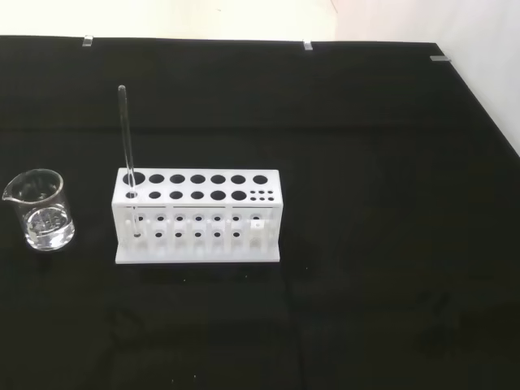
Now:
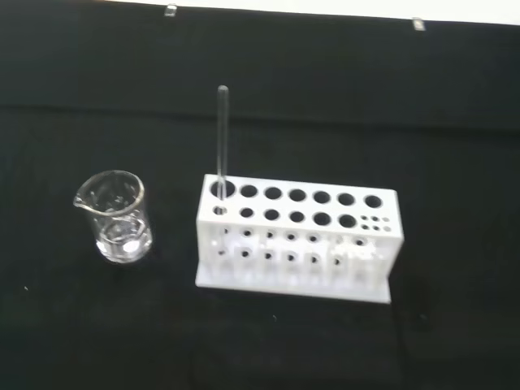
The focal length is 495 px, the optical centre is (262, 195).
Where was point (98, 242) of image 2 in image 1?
[27, 235]
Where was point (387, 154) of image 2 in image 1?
[279, 150]
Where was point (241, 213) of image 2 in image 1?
[150, 195]
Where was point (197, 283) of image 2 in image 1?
[117, 261]
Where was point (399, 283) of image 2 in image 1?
[288, 246]
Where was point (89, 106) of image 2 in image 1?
[13, 125]
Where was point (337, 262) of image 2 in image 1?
[237, 234]
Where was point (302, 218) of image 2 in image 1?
[202, 195]
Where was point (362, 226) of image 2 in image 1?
[251, 198]
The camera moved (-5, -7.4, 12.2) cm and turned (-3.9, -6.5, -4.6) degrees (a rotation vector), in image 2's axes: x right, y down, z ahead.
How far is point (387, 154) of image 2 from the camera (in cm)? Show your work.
In image 1: (279, 150)
Lens distortion: small
With the camera's turn undone = (279, 150) rotated by (3.9, 6.5, 4.6) degrees = (341, 119)
Shift in x = 341 − 387 = -46 px
Pixels from centre = 341 − 262 = 79 px
Depth = (focal length × move right − pixels from centre × move ahead) ÷ shift = (495 × (-5) − 79 × 12.2) ÷ (-46) = (-2475 − 963.8) ÷ (-46) = -3438.8 ÷ (-46) = 74.8 cm
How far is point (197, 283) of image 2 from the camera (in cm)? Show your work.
In image 1: (117, 261)
Lens distortion: small
With the camera's turn undone = (117, 261) rotated by (3.9, 6.5, 4.6) degrees = (174, 216)
Shift in y = 216 − 283 = -67 px
Pixels from centre = 216 − 195 = 21 px
Depth = (focal length × move down − pixels from centre × move ahead) ÷ shift = (495 × (-7.4) − 21 × 12.2) ÷ (-67) = (-3663 − 256.2) ÷ (-67) = -3919.2 ÷ (-67) = 58.5 cm
